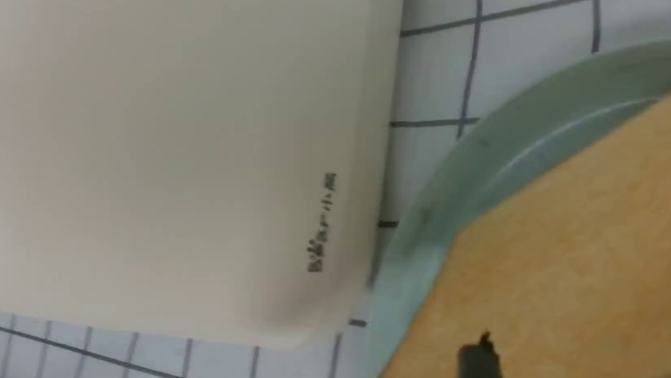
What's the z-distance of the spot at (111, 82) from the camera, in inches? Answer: Around 7.9 inches.
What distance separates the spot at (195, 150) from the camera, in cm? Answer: Around 22.0 centimeters.
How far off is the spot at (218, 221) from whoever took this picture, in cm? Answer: Around 22.6 centimeters.
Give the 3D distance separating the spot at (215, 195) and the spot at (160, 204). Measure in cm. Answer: Around 1.9 centimeters.
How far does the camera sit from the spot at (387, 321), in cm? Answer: Around 27.3 centimeters.
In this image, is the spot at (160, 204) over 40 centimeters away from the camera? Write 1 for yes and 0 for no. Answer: 0
